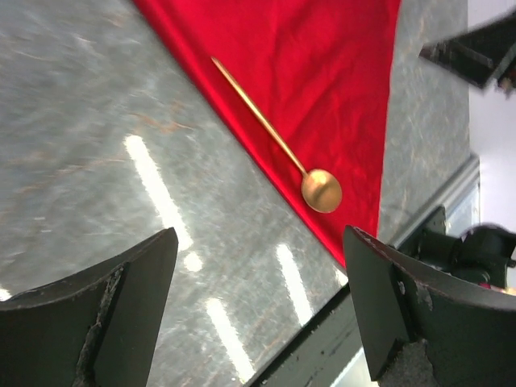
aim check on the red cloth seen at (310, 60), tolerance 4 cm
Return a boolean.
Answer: false
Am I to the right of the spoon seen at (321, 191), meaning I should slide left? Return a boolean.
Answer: false
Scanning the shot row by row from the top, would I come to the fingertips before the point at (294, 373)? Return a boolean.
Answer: true
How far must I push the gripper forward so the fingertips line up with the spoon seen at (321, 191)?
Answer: about 15.6 cm
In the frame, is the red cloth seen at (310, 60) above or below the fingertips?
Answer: above
